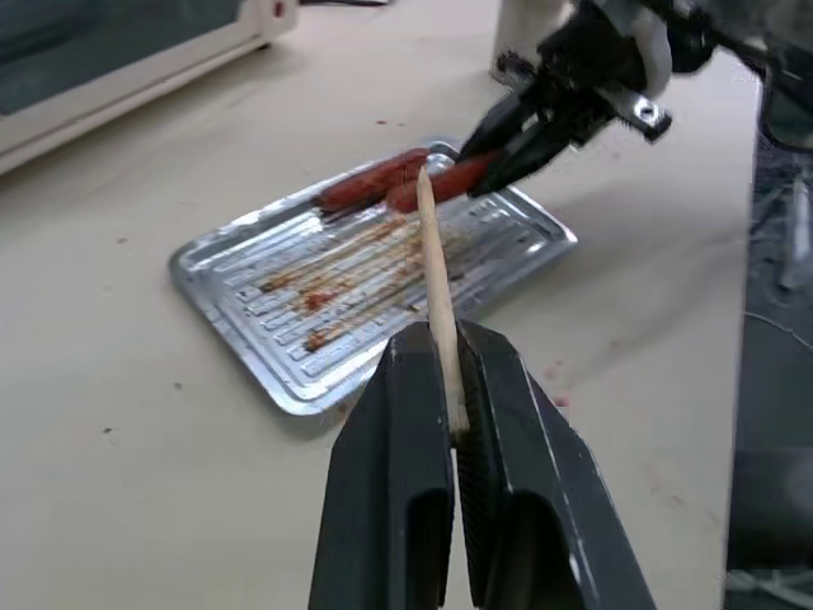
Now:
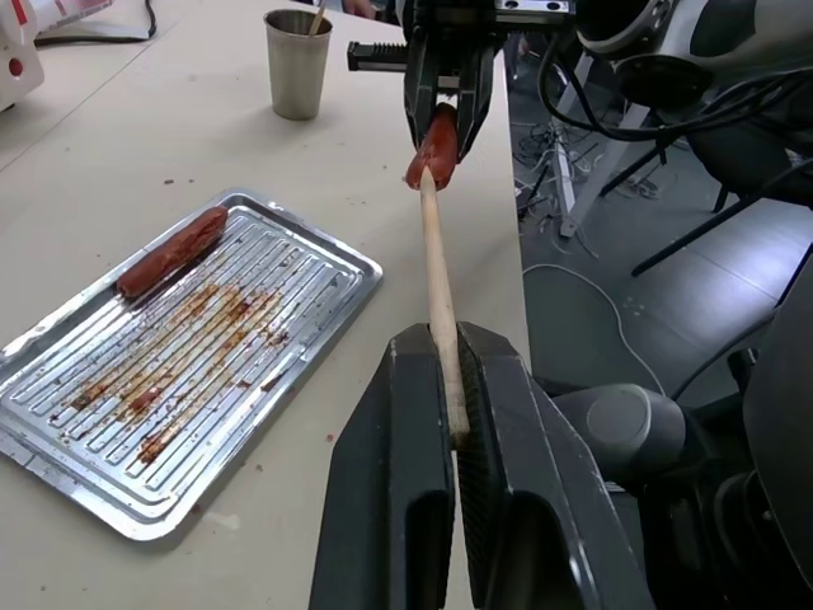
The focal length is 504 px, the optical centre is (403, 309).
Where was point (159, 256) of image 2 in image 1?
[359, 180]
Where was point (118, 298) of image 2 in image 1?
[316, 210]
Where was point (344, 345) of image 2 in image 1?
[518, 299]
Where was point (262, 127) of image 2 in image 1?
[475, 88]
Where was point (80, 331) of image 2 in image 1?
[279, 230]
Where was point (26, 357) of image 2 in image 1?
[233, 241]
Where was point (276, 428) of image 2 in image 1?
hidden
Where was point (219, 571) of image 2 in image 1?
hidden
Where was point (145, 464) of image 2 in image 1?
[307, 352]
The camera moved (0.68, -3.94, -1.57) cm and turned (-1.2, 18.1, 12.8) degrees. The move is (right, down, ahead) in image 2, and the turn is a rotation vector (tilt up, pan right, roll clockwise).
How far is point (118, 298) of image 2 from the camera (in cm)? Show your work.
Same point in image 1: (316, 210)
Lens distortion: small
Without the rotation = (316, 210) rotated by (1.2, -18.1, -12.8) degrees = (112, 230)
Disparity in y = 230 - 298 = -68 px
Pixels from centre = 230 - 309 = -79 px
Depth = (focal length · move down - pixels from centre · move ahead) / disparity = (504 · (-3.94) - (-79) · (-1.57)) / (-68) = (-1985.76 - 124.03) / (-68) = -2109.79 / (-68) = 31.0 cm
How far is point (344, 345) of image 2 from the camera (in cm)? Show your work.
Same point in image 1: (518, 299)
Lens distortion: small
Without the rotation = (518, 299) rotated by (1.2, -18.1, -12.8) degrees = (352, 282)
Disparity in y = 282 - 345 = -63 px
Pixels from centre = 282 - 309 = -27 px
Depth = (focal length · move down - pixels from centre · move ahead) / disparity = (504 · (-3.94) - (-27) · (-1.57)) / (-63) = (-1985.76 - 42.39) / (-63) = -2028.15 / (-63) = 32.2 cm
